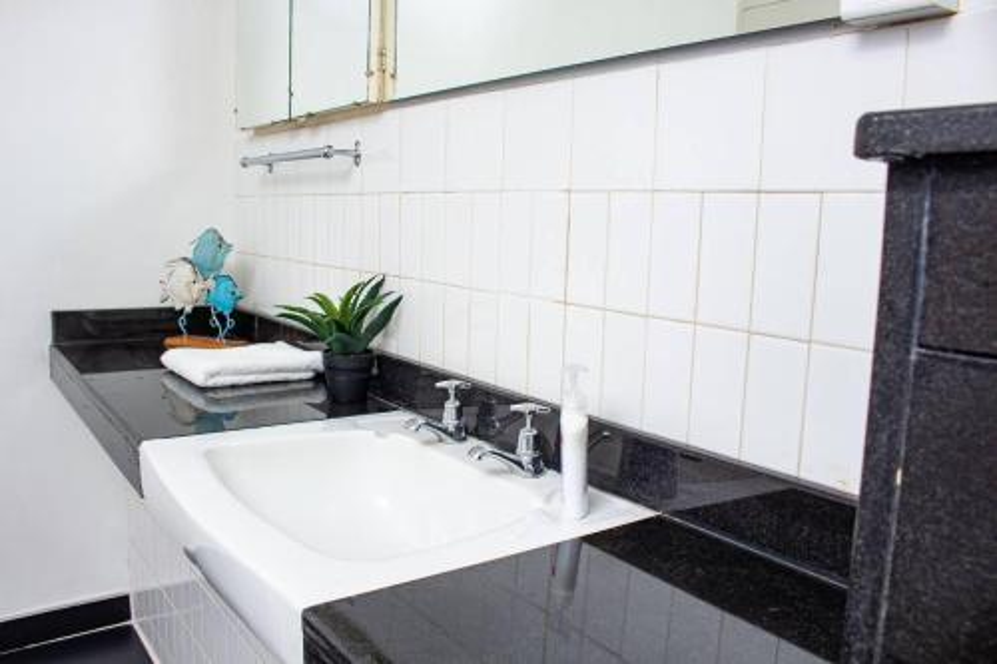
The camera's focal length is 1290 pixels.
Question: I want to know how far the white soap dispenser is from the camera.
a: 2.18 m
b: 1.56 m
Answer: b

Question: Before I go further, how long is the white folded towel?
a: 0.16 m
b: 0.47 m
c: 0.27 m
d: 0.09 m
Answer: c

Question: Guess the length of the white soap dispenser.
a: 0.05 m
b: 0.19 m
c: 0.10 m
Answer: b

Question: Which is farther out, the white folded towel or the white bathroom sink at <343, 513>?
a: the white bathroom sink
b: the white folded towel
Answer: b

